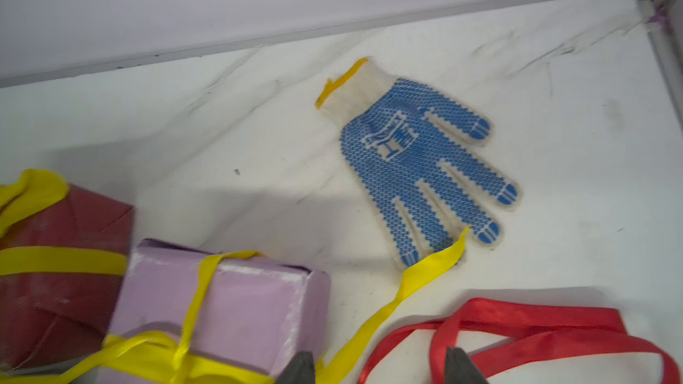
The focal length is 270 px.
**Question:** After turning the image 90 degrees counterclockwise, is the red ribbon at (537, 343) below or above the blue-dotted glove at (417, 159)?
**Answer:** Above.

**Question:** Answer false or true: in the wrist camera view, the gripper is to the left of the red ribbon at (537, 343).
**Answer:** True.

